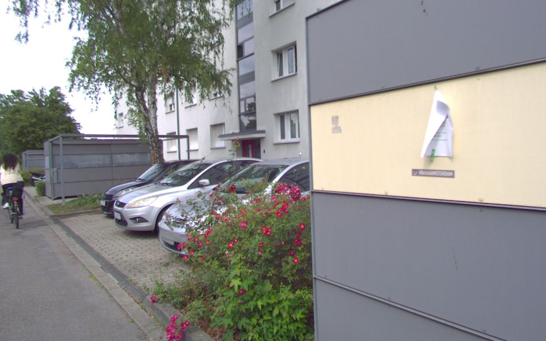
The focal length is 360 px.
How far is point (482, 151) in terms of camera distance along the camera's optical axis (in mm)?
1507

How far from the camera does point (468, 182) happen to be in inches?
60.7

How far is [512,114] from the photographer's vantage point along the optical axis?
4.68ft

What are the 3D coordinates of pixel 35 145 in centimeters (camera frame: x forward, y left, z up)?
(2934, 1935, 198)

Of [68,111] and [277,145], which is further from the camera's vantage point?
[68,111]

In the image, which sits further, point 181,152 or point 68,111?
point 68,111

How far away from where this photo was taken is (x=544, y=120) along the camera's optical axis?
4.39ft

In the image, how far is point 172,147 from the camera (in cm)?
2604

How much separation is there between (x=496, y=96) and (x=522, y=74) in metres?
0.33

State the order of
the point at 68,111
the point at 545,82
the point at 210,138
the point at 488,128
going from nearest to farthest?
1. the point at 545,82
2. the point at 488,128
3. the point at 210,138
4. the point at 68,111

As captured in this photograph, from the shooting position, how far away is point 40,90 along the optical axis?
31.2 m

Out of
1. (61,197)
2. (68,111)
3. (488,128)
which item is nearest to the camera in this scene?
(488,128)

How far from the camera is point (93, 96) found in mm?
12178

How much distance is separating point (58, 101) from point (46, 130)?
283cm

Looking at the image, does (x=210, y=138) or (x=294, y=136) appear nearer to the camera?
(x=294, y=136)

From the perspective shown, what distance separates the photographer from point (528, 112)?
4.70ft

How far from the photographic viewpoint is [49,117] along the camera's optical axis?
3045 centimetres

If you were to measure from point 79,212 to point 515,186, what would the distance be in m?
11.3

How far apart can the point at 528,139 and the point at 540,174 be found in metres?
0.14

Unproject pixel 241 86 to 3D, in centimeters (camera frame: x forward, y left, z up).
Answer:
(1856, 166, 419)

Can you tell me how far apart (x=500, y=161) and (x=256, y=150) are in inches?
651

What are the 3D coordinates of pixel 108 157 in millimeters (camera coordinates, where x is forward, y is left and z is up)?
(15297, 6983, 567)

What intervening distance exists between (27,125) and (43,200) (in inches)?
726
